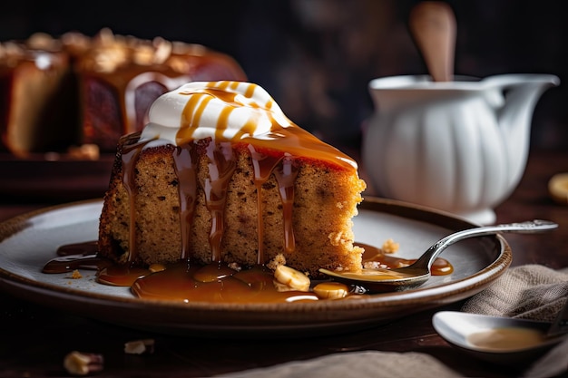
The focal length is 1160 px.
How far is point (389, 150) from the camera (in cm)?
63.1
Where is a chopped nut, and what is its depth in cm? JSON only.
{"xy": [83, 363], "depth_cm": 39.2}
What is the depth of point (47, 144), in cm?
78.9
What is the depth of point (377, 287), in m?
0.448
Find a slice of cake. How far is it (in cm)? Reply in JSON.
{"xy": [230, 186], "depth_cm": 47.8}
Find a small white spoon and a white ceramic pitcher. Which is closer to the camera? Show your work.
Small white spoon: pixel (497, 336), depth ≈ 40.7 cm
White ceramic pitcher: pixel (451, 140), depth ≈ 61.5 cm
Depths: 40.7 < 61.5
Closer to the camera: small white spoon
